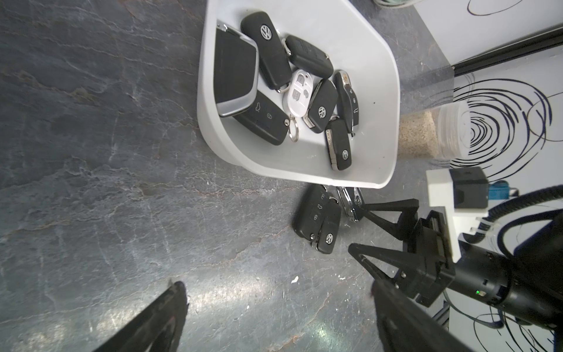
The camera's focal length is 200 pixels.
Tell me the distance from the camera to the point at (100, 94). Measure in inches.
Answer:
5.3 in
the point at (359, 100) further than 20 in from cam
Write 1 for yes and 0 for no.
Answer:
0
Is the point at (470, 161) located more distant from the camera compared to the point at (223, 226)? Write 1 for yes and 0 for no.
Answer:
1
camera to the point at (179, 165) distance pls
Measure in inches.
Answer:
6.4 in
